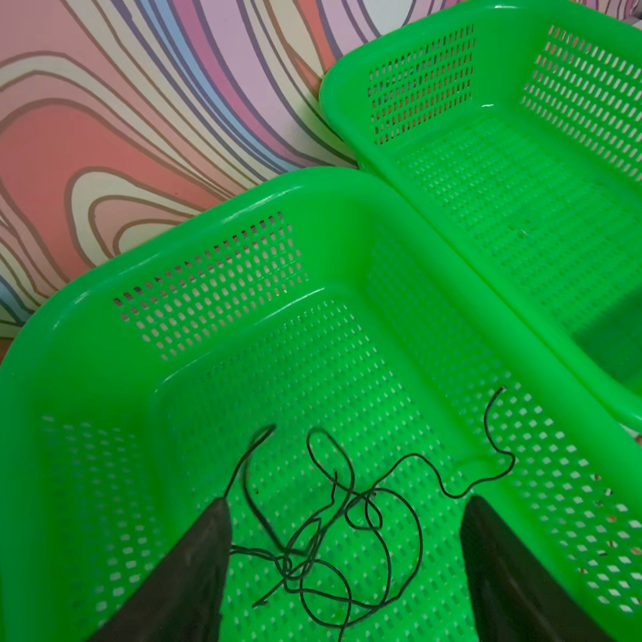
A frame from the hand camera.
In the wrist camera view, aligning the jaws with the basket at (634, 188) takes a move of 277 mm to the right and 36 mm up.
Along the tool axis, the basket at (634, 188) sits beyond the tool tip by 290 mm.
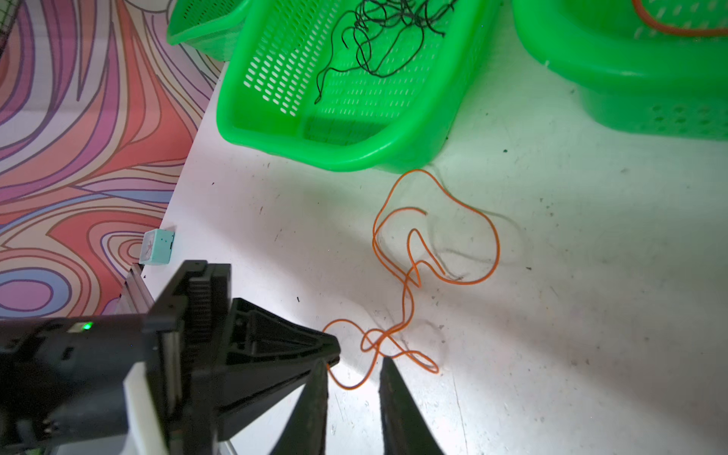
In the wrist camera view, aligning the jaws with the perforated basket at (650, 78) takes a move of 105 mm to the right and 91 mm up.
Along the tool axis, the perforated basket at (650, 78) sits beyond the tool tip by 37 mm.
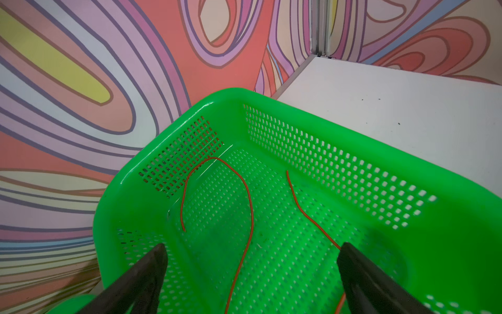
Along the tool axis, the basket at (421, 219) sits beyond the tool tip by 59 mm.
